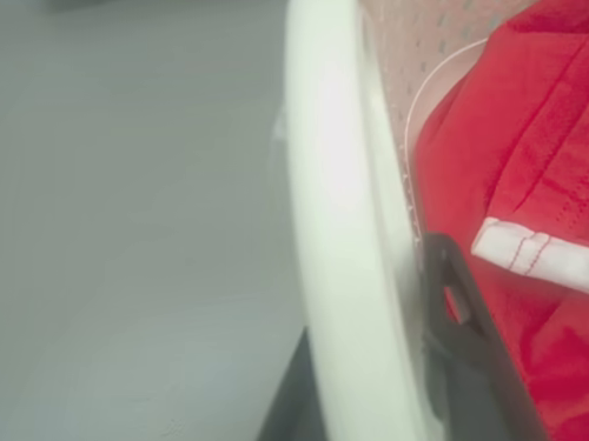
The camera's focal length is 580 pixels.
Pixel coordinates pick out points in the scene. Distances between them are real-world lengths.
Query: Find the distance between the point at (189, 412) and the point at (189, 99).
Result: 23.6 cm.
Query: What's the 3D distance the point at (250, 253) to the point at (197, 429)?
Result: 12.9 cm.
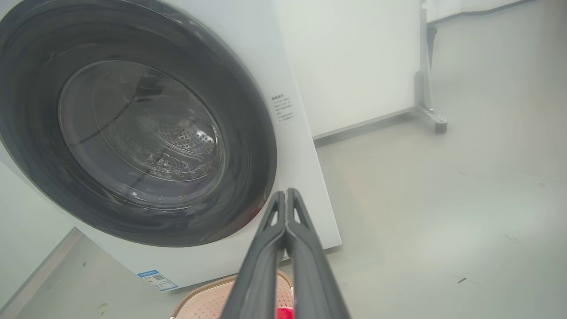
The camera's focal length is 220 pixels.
Query: Find the distance between the point at (524, 278) and the point at (137, 14).
Result: 70.4 cm.
Query: What's the 3D distance the point at (181, 218) to the point at (168, 119)?
Result: 20.7 cm.
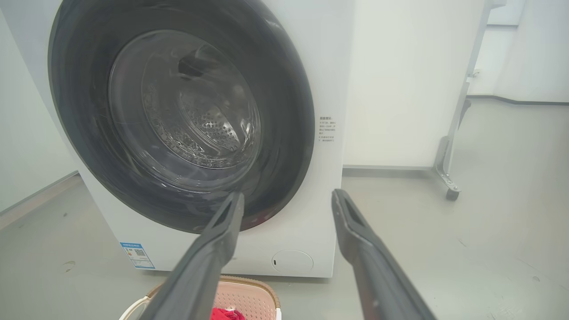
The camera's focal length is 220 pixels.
Query: Find the distance between the point at (68, 92) and the point at (369, 174).
Result: 102.6 cm.
Query: What's the 3D distance the point at (106, 38) to the point at (116, 271)?
Result: 65.9 cm.
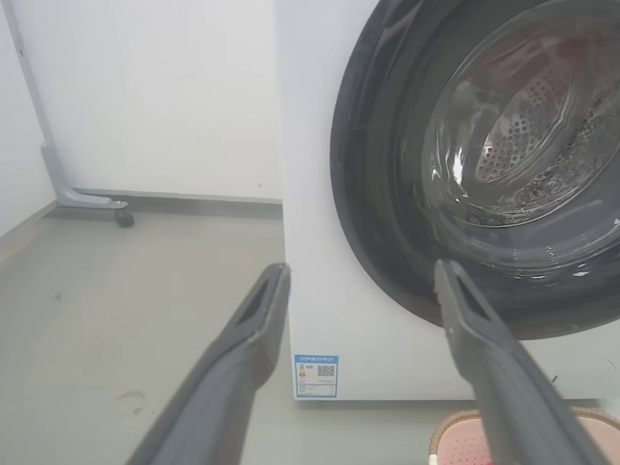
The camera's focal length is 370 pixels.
Query: Find the distance between the point at (252, 217) and the point at (594, 347).
Result: 100.6 cm.
Query: What's the 3D distance the point at (490, 256) to the point at (334, 0)?
Result: 32.4 cm.
